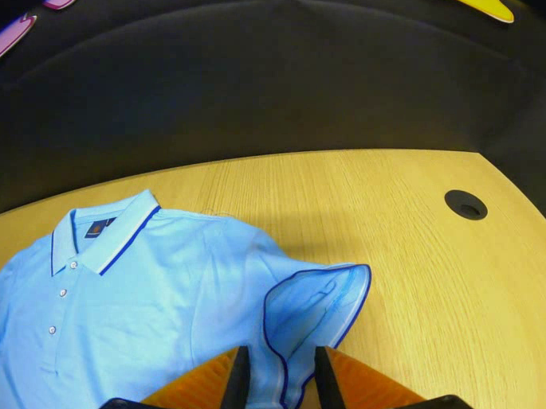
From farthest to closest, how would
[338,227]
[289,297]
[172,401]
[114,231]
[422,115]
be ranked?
[422,115] → [114,231] → [338,227] → [289,297] → [172,401]

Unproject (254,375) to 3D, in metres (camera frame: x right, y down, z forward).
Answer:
(-0.012, 0.112, 0.118)

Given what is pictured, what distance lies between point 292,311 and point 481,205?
0.826ft

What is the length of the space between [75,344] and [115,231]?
153mm

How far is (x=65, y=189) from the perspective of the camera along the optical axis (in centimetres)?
34.2

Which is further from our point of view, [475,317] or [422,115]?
[422,115]

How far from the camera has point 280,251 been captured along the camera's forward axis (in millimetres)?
204

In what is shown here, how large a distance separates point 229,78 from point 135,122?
0.129m

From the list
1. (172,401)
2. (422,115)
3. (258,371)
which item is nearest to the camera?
(172,401)

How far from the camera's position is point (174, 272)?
0.646 feet

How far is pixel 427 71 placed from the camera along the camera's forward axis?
22.8 centimetres

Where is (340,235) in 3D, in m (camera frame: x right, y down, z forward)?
(0.058, 0.029, 0.211)

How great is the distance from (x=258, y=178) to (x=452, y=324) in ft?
0.841

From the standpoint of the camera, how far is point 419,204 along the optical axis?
9.17 inches

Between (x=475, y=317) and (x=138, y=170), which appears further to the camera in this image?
(x=138, y=170)

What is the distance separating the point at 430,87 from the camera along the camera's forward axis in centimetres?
24.7

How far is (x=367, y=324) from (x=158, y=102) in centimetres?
31.5

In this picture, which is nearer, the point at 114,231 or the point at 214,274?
the point at 214,274

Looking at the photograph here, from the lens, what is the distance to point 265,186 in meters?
0.284

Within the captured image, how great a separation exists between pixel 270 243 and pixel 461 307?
6.57 inches

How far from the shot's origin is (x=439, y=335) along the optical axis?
12.2 cm

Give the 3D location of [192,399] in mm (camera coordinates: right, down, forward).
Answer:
(-33, 86, 68)

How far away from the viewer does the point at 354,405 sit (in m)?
0.063
